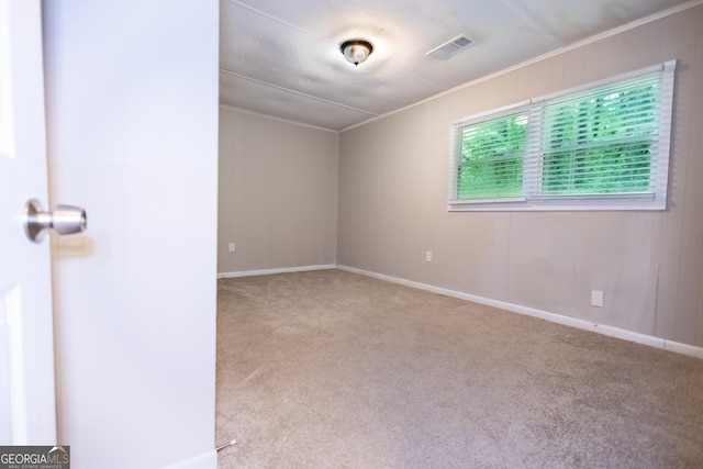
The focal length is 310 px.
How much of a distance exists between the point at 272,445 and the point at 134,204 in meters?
0.99

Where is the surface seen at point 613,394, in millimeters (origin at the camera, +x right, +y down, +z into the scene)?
(1313, 803, 1574)

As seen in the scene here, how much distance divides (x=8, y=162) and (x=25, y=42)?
0.20 metres

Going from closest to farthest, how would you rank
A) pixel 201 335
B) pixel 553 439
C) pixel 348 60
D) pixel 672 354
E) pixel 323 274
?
pixel 201 335 → pixel 553 439 → pixel 672 354 → pixel 348 60 → pixel 323 274

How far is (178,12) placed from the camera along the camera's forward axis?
3.06ft

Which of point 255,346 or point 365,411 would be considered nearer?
point 365,411

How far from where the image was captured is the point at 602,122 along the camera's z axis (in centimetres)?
244

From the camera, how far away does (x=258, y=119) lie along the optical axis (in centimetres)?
455

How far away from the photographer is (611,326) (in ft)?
7.93

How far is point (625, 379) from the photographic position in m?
1.74

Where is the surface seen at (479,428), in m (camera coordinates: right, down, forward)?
(0.53, 0.81, 1.31)

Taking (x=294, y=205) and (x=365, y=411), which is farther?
(x=294, y=205)

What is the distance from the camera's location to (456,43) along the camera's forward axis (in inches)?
101

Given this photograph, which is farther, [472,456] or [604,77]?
[604,77]

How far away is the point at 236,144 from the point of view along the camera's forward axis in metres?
4.39

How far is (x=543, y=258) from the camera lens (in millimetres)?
2795

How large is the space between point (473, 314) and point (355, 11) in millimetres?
2646

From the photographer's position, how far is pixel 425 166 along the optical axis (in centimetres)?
388

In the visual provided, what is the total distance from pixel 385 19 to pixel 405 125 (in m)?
1.88

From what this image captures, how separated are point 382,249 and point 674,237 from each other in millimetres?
2966

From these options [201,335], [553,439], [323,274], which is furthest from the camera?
[323,274]

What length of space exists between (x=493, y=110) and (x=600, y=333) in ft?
7.14

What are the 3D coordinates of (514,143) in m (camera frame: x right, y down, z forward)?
(1.56, -0.87, 3.01)
